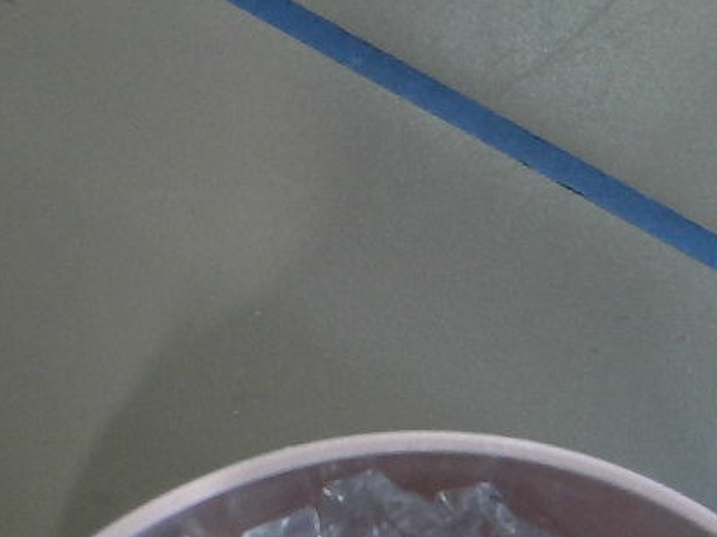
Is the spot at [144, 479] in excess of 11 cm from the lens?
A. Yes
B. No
A.
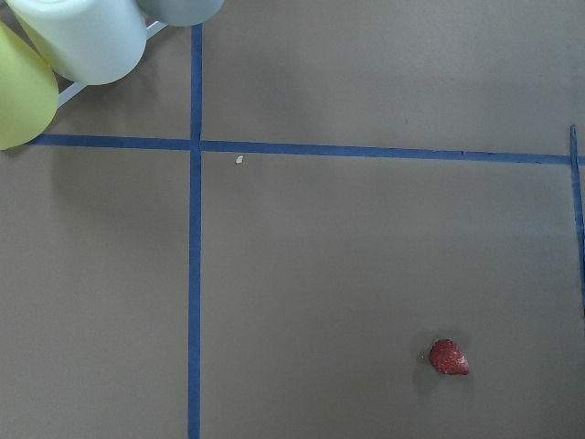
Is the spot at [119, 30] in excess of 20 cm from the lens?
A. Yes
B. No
A.
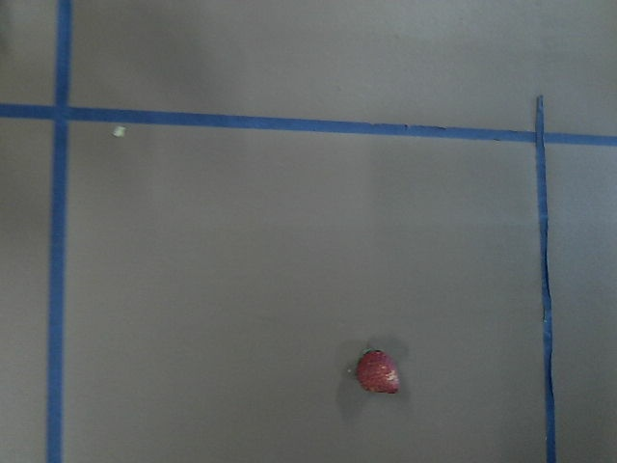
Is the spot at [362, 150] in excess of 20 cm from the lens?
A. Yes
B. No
A.
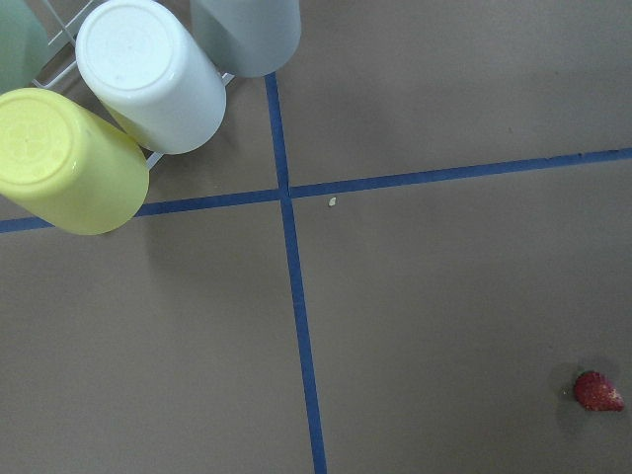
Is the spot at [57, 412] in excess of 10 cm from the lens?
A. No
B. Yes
B.
